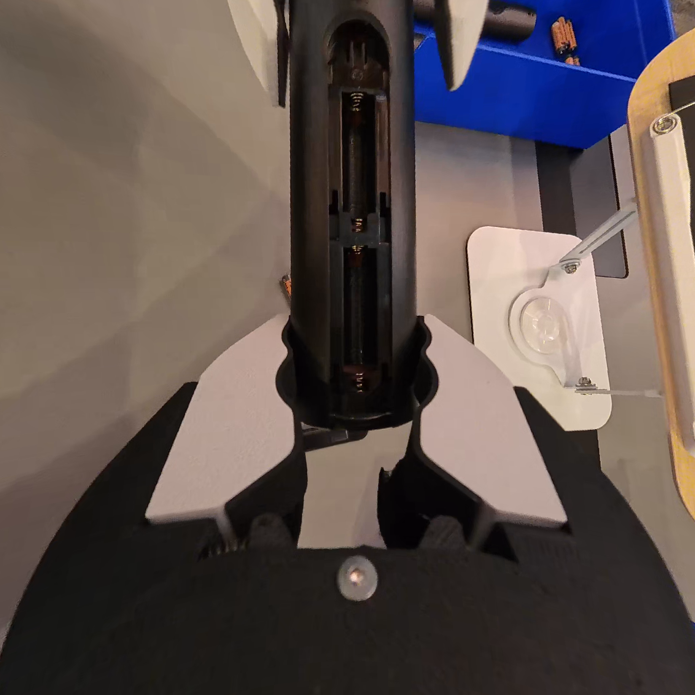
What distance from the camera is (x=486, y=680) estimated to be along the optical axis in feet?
0.13

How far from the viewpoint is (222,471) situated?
0.07 m

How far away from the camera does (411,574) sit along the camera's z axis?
0.05m

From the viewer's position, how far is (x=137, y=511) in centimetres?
6.3

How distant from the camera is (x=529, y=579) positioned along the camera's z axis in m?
0.05

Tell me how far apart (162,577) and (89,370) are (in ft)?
0.96

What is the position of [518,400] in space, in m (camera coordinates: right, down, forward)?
(0.044, 0.013, 0.086)

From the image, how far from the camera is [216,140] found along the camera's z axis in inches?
13.00

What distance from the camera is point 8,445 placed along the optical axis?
0.27 meters

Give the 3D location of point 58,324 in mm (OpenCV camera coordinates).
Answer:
(-234, -19, 283)

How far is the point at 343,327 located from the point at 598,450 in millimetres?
401

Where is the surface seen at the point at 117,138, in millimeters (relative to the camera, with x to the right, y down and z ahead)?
(-208, -190, 312)

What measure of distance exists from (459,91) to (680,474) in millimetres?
370

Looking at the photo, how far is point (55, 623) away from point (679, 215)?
11.91 inches

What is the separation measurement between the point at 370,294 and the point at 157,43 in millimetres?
402

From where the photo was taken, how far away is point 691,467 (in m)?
0.20

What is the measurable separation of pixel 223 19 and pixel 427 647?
504 mm

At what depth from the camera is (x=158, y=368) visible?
294 millimetres
